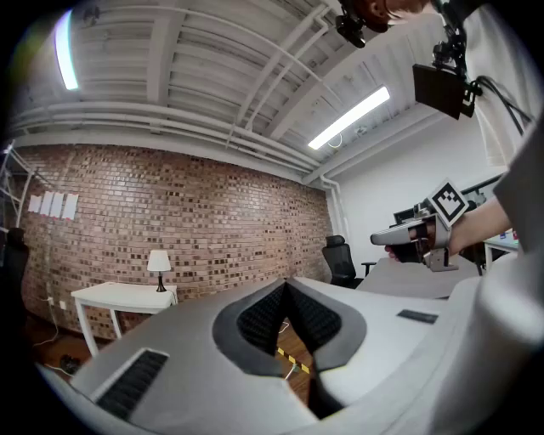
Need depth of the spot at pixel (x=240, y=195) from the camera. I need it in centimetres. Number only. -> 173.2
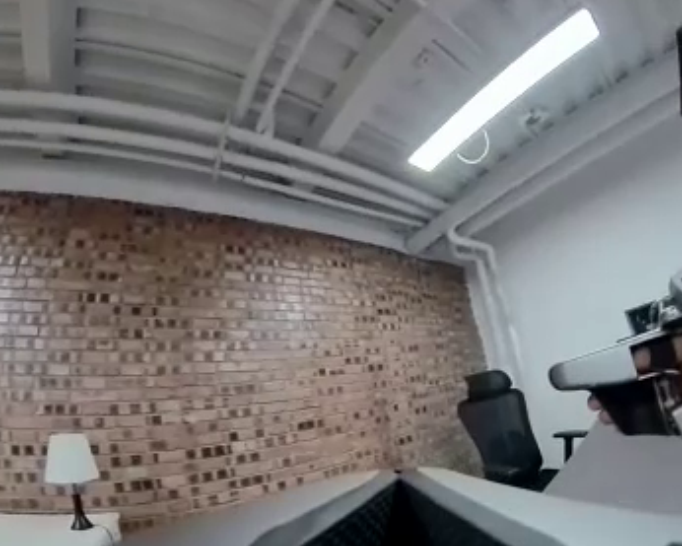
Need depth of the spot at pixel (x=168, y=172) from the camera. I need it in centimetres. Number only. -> 174.2
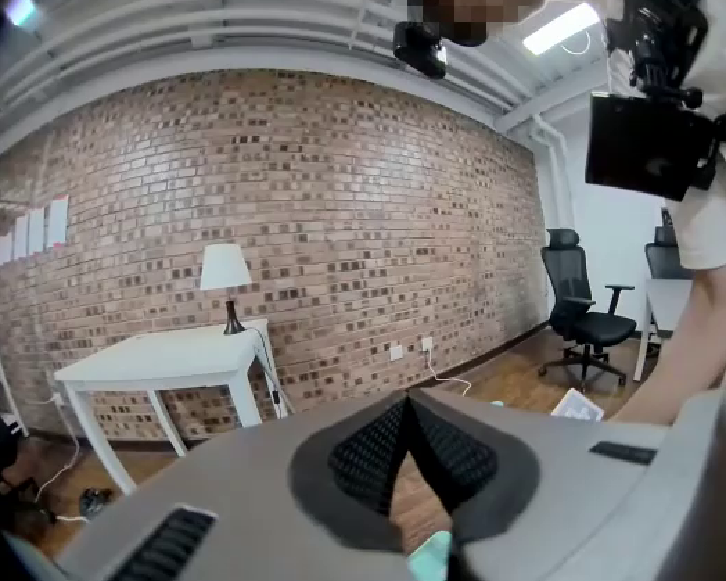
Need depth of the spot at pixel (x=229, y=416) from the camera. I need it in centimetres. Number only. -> 102.6
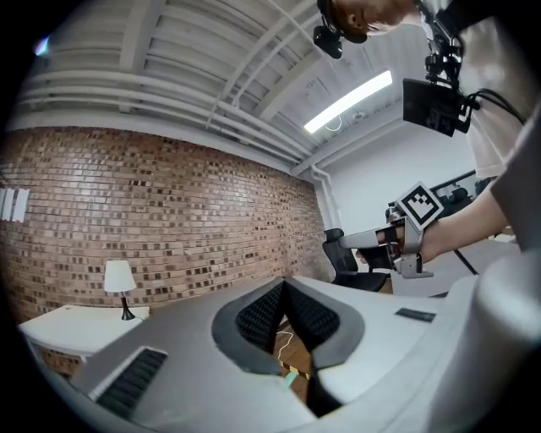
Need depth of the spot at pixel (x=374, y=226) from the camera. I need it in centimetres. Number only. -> 192.9
